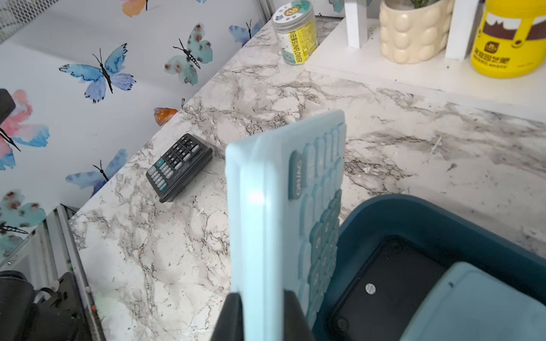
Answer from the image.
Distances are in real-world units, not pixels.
* **the spot at pixel column 198, row 210 to the spot at pixel column 543, row 54 dist:** 491 mm
* **depth of the spot at pixel column 290, row 301:** 72 mm
* **the spot at pixel column 198, row 210 vs the spot at pixel column 268, row 86 nearer:** the spot at pixel column 198, row 210
* **depth of the spot at pixel column 298, row 90:** 494 mm
* **the spot at pixel column 543, row 54 depth from viewpoint:** 316 mm
* **nearer item, the spot at pixel column 9, row 262 vs the spot at pixel column 189, row 313:** the spot at pixel column 189, row 313
